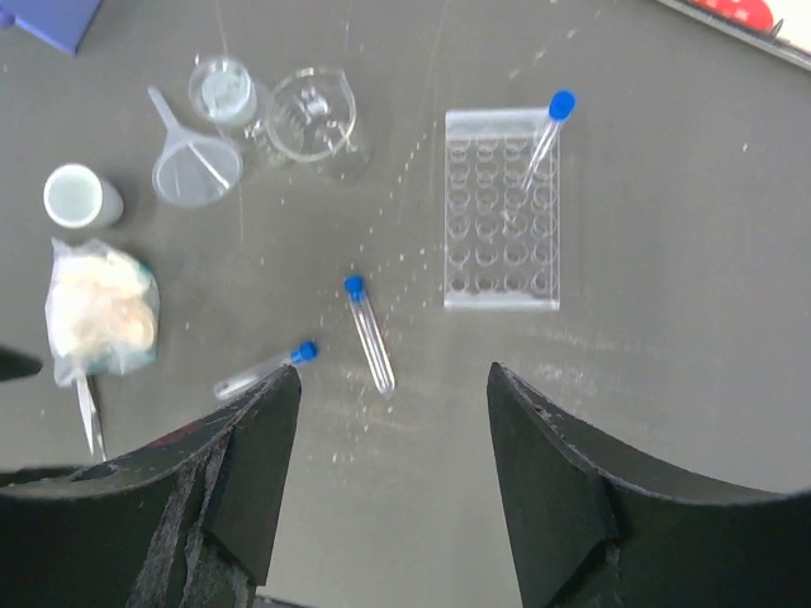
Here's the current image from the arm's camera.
Q1. In which direction and by how much should the end effector translate sideways to align with the funnel at (x=198, y=165) (millimetres)? Leave out the unit. Positive means right.
A1. -143

Q2. Along the approach vector, what's the offset from the TCP to the funnel at (x=198, y=165) (millimetres)? Leave out the unit.
A2. 225

